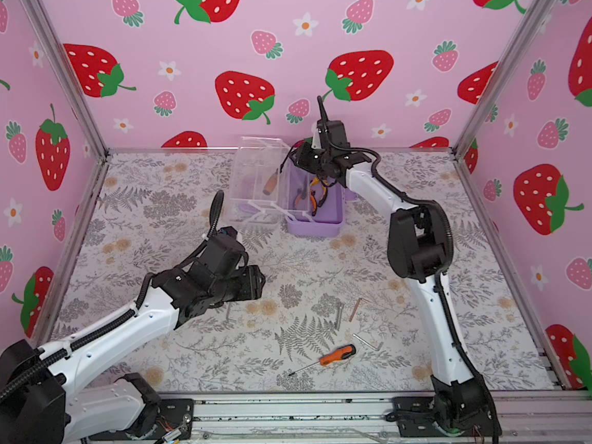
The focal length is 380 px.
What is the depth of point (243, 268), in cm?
73.7
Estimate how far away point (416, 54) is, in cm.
102.4
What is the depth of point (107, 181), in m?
1.169
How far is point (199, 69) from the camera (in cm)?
105.8
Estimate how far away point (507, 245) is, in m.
1.057
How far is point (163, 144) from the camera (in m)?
1.262
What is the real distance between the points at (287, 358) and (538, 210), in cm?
70.3
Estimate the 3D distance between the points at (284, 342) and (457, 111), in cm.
86.2
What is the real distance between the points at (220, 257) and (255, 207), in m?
0.351
